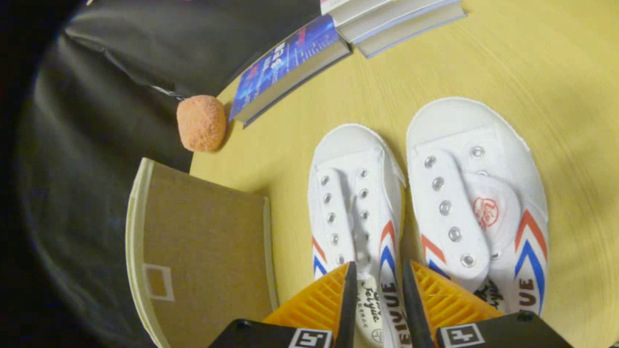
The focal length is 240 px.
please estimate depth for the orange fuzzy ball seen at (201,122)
approximately 19.2 inches

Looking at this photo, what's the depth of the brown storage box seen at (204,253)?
approximately 9.3 inches

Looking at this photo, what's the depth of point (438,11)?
approximately 8.5 inches

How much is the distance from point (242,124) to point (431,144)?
approximately 17.0 inches

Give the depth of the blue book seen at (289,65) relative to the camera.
approximately 14.7 inches

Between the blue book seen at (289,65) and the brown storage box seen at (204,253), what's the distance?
approximately 13.4 inches

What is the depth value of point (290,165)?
approximately 13.2 inches

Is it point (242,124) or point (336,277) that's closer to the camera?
point (336,277)

